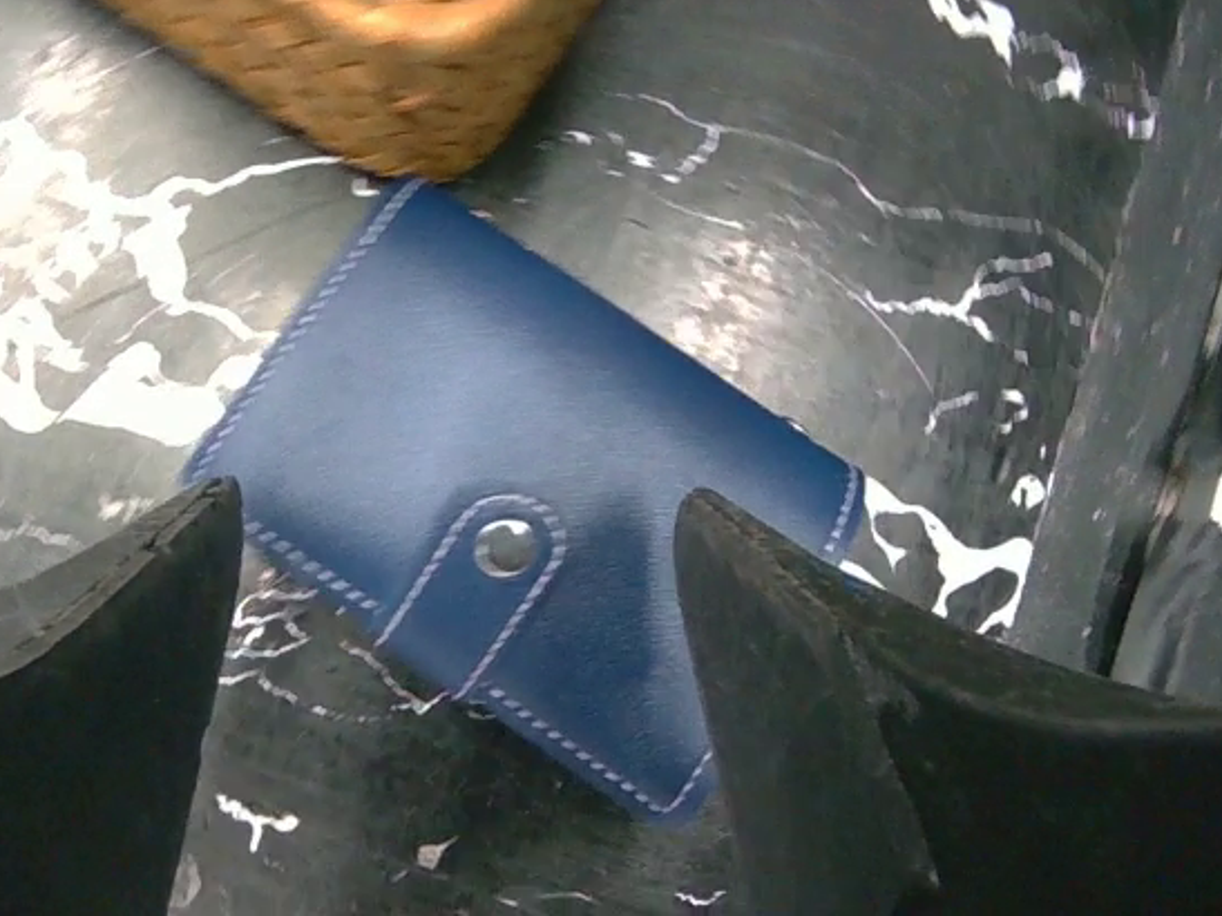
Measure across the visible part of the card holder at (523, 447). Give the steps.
Physical span ≈ 7.4 cm
Edge pixels: (416, 675), (646, 329)
Span in pixels = √((646 - 416)² + (675 - 329)²) = 415 px
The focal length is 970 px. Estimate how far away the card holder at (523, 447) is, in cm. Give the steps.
Depth = focal length × physical span / span in pixels = 970 × 7.4 / 415 = 17.3 cm
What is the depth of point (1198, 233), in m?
0.209
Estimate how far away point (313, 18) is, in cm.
14.1
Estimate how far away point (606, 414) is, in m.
0.169
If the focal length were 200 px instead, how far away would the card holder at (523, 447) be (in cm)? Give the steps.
Depth = focal length × physical span / span in pixels = 200 × 7.4 / 415 = 3.6 cm
